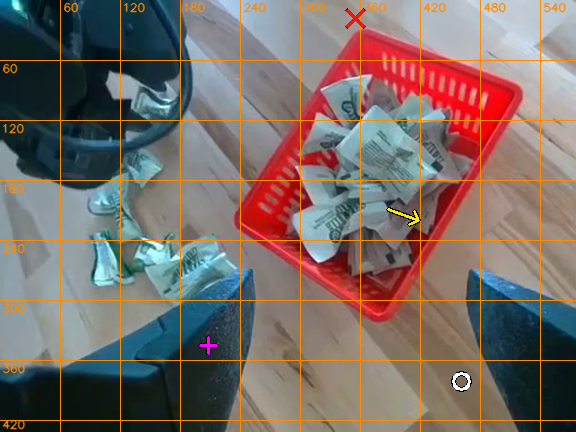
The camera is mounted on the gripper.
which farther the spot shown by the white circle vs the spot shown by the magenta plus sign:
The spot shown by the white circle.
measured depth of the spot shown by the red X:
0.324 m.
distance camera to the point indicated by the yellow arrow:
0.249 m.
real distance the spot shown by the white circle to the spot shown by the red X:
0.289 m.
